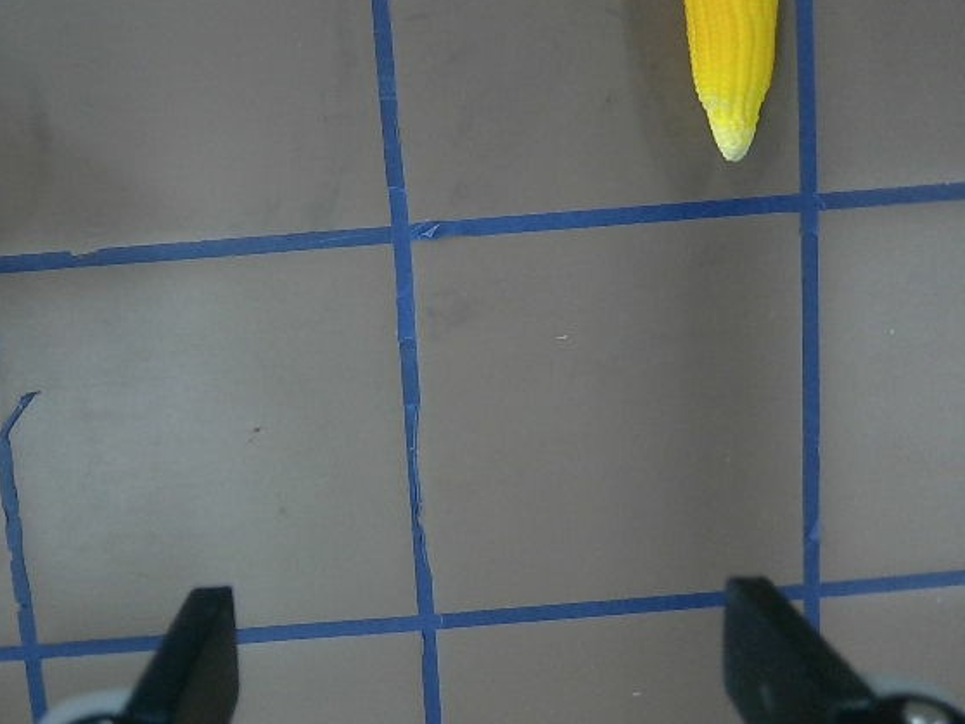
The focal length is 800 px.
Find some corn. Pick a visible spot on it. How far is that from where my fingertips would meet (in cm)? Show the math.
Where the fingertips would meet: at (474, 601), depth ~ 16.0 cm
Corn: at (728, 16), depth ~ 40.9 cm
Forward = object depth - fingertip depth = 40.9 - 16.0 = 24.9 cm
Right of the fingertips ~ 14.8 cm
Down from the fingertips ~ -20.9 cm
Total distance = sqrt(forward**2 + right**2 + down**2) = sqrt(24.9**2 + 14.8**2 + (-20.9)**2) = 35.7 cm
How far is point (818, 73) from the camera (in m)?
0.454
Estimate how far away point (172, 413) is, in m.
0.477
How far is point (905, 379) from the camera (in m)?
0.479
